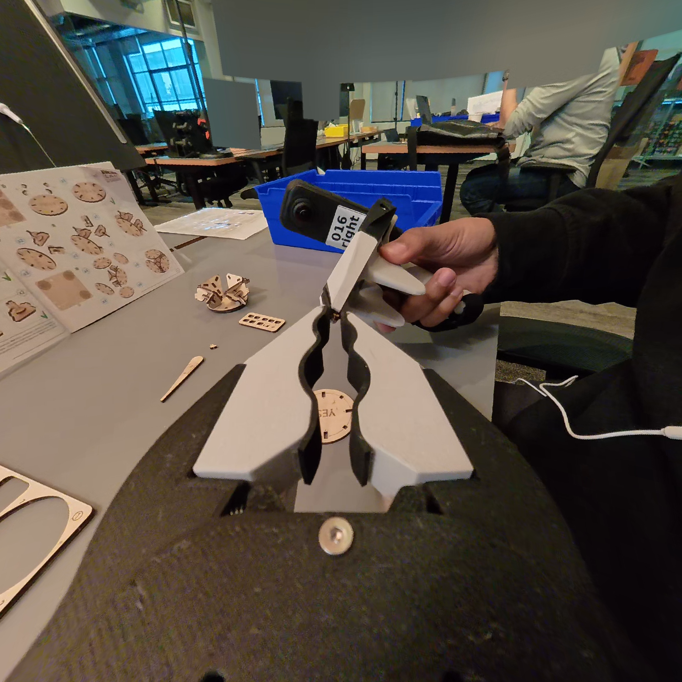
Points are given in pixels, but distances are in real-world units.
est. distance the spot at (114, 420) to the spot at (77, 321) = 19.0 cm
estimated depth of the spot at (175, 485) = 6.2 cm
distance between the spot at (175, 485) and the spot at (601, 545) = 20.2 cm
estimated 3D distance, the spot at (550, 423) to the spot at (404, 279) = 15.8 cm
